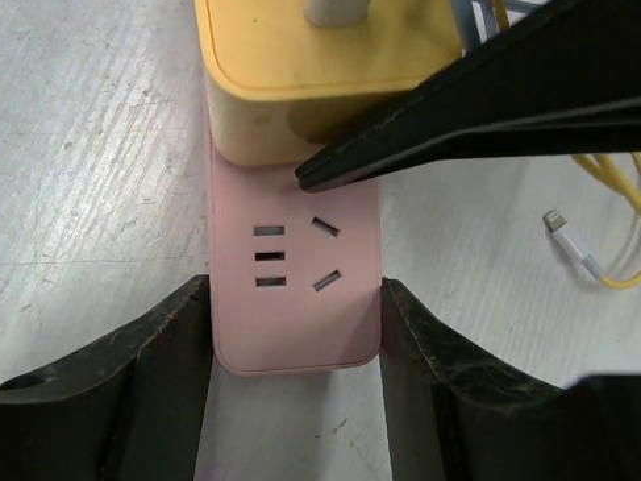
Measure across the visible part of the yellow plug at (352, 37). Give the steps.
Actual span ≈ 4.0 cm
Endpoints: (203, 57), (454, 25)
Span in the image = sqrt((454 - 203)^2 + (57 - 25)^2) = 253 px
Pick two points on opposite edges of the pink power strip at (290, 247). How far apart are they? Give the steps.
Actual span ≈ 4.3 cm
Endpoints: (211, 250), (379, 245)
Span in the image = sqrt((379 - 211)^2 + (250 - 245)^2) = 168 px
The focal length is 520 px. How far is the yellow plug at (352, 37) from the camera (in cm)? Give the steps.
Depth = focal length * actual span / span in the image = 520 * 4.0 / 253 = 8.2 cm
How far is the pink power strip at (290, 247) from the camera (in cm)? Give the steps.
Depth = focal length * actual span / span in the image = 520 * 4.3 / 168 = 13.3 cm
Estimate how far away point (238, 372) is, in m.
0.128
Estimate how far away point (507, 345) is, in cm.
18.6
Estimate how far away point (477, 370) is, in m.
0.082
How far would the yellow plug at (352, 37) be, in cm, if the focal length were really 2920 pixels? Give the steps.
Depth = focal length * actual span / span in the image = 2920 * 4.0 / 253 = 46.2 cm
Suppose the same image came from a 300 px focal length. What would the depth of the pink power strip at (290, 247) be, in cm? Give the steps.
Depth = focal length * actual span / span in the image = 300 * 4.3 / 168 = 7.7 cm
